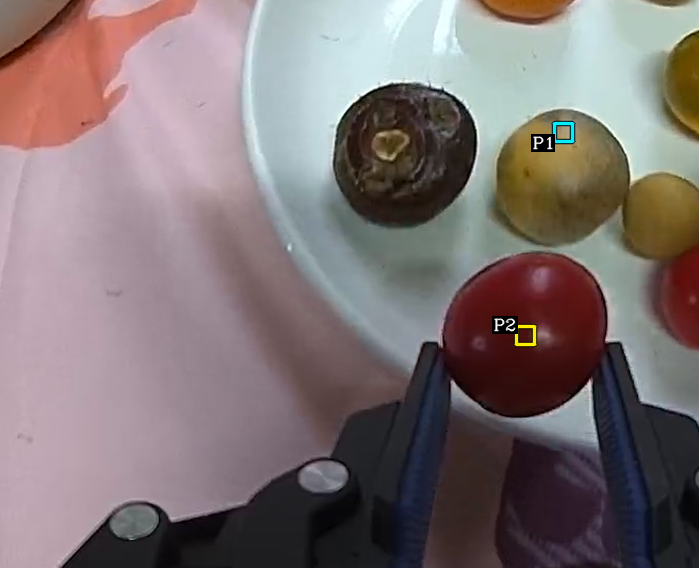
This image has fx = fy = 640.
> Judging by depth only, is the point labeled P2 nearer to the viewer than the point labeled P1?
Yes.
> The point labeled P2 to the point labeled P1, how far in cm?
It comes to 8.8 cm.
